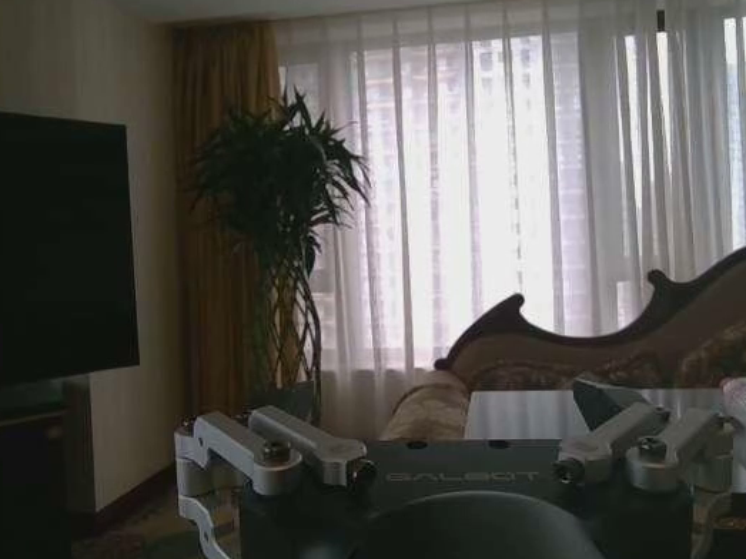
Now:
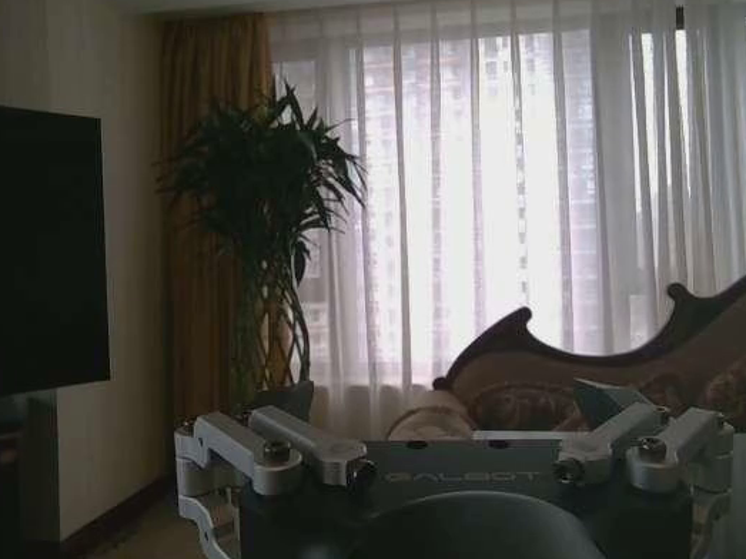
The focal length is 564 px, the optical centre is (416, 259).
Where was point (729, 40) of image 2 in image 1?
[707, 41]
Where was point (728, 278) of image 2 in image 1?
[706, 264]
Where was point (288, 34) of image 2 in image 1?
[293, 39]
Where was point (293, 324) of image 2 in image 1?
[305, 312]
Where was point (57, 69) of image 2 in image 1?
[83, 79]
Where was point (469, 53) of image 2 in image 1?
[464, 54]
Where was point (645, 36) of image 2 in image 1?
[628, 38]
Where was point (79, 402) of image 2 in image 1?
[110, 385]
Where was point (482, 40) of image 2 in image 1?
[476, 42]
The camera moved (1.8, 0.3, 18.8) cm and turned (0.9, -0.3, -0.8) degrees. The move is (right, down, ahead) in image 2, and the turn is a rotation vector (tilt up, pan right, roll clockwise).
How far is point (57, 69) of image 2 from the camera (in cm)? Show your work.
In image 1: (83, 79)
Lens distortion: small
Without the rotation = (83, 79) rotated by (-0.9, 0.3, 0.8) degrees = (91, 85)
Shift in x = 91 − 57 = 34 px
Pixels from centre = 91 − 416 = -325 px
Depth = (focal length × move right − pixels from centre × move ahead) ÷ shift = (564 × 1.8 − (-325) × 18.8) ÷ 34 = (1015.2 − (-6110)) ÷ 34 = 7125.2 ÷ 34 = 209.6 cm
